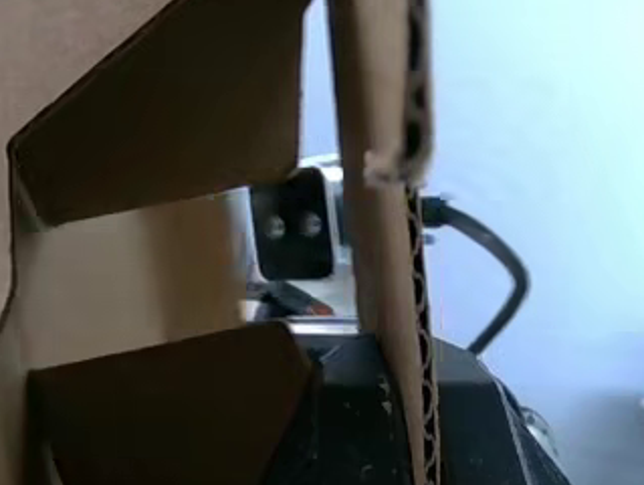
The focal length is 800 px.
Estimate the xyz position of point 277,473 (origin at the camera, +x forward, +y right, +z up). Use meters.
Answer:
(0.067, -0.004, -0.020)

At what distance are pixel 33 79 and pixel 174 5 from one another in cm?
1.3

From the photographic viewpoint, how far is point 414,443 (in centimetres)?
6.8

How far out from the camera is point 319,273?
0.919ft

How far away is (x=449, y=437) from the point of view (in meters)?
0.069

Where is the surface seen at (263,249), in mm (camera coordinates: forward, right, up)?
(282, -21, -3)

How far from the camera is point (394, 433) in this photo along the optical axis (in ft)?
0.230

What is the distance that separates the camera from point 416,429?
68 millimetres

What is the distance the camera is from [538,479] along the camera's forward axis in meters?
0.067

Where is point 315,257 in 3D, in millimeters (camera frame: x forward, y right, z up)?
(279, -2, -6)

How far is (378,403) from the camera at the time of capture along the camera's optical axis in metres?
0.073

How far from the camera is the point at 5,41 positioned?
6.7cm

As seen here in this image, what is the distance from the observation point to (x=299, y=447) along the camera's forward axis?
0.229 ft
